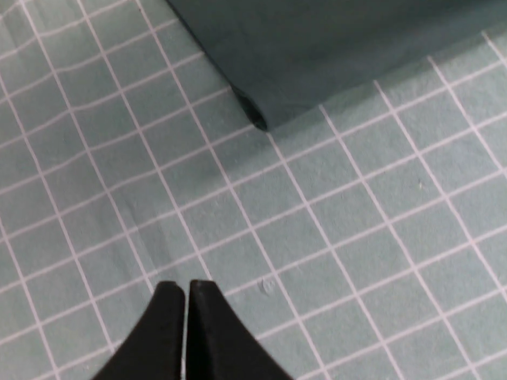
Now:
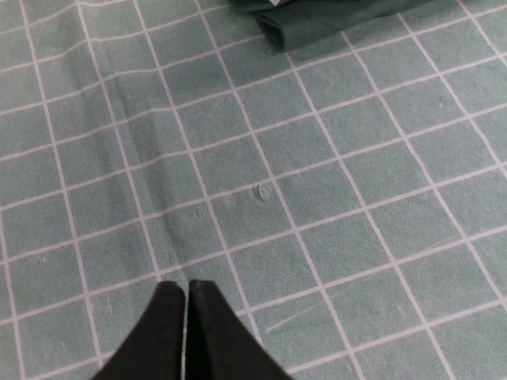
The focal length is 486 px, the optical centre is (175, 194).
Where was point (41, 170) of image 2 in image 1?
[70, 285]
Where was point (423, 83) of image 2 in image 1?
[403, 165]
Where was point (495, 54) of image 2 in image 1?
[470, 126]
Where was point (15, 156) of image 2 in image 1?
[44, 273]
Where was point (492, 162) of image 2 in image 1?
[465, 239]
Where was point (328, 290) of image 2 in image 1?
[330, 374]
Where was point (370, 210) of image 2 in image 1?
[360, 295]
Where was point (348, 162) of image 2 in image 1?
[339, 251]
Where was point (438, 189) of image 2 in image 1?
[419, 270]
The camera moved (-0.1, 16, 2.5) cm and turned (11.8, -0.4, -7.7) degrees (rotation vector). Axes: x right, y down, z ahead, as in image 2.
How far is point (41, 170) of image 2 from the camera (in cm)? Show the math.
In image 1: (70, 285)
Lens distortion: small
Without the rotation = (70, 285) rotated by (-11.8, 0.4, 7.7) degrees = (49, 378)
Disparity in y = 378 - 170 = 208 px
Pixels from centre = 378 - 194 = 184 px
Depth = (focal length * move down - pixels from centre * move ahead) / disparity = (486 * 16 - 184 * 2.5) / 208 = (7776 - 460) / 208 = 7316 / 208 = 35.2 cm
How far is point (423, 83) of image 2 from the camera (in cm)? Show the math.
In image 1: (403, 165)
Lens distortion: small
Without the rotation = (403, 165) rotated by (-11.8, 0.4, 7.7) degrees = (406, 297)
Disparity in y = 297 - 83 = 214 px
Pixels from centre = 297 - 194 = 103 px
Depth = (focal length * move down - pixels from centre * move ahead) / disparity = (486 * 16 - 103 * 2.5) / 214 = (7776 - 257.5) / 214 = 7518.5 / 214 = 35.1 cm
